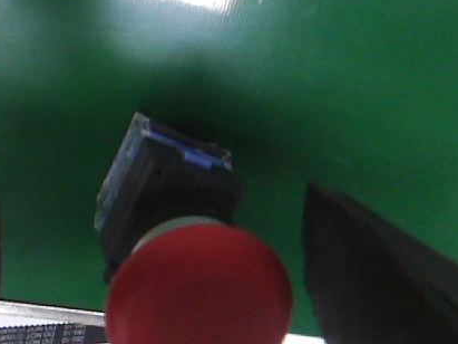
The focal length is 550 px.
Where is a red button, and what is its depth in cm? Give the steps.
Pixel: (200, 302)
Edges: (107, 309), (291, 309)
Span in the image = 291 - 107 = 184 px
Actual span ≈ 3.7 cm
Depth = focal length · actual span / span in the image = 550 · 3.7 / 184 = 11.1 cm
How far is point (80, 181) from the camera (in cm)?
17.9
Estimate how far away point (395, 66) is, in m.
0.18
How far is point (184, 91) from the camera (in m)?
0.17
